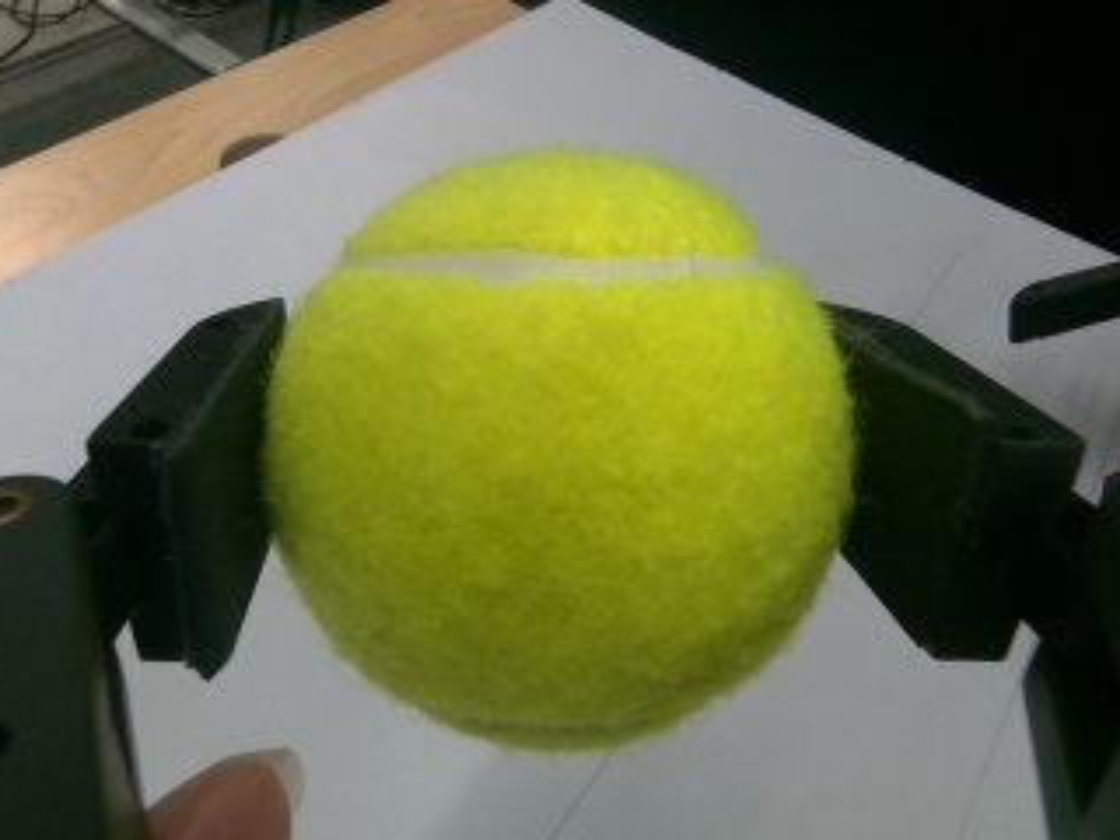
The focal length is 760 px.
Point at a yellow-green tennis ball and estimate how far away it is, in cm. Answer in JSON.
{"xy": [561, 428], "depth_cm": 7.3}
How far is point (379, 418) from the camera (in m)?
0.078
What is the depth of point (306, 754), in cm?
21.7
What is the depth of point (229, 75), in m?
0.466
